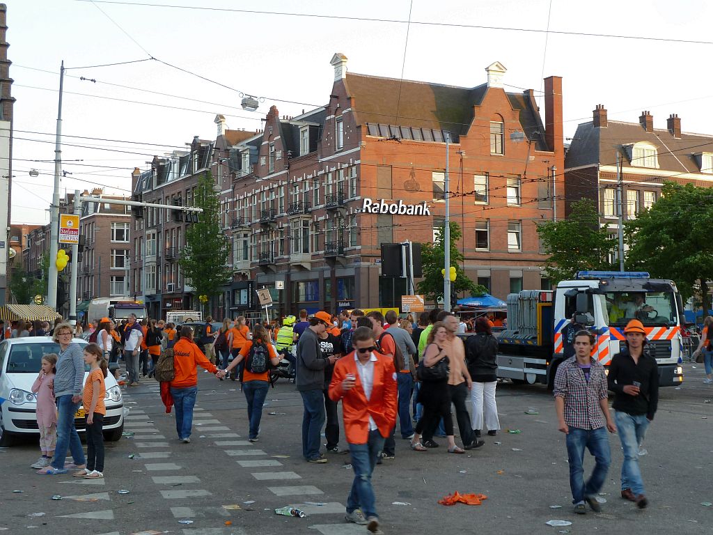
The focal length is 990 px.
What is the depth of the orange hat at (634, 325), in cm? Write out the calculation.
Opposite edges: (623, 330), (645, 330)
Real span ≈ 21.4 cm
Span in the image = 645 − 623 = 22 px
Depth = focal length × real span ÷ span in the image = 990 × 21.4 ÷ 22 = 963.0 cm
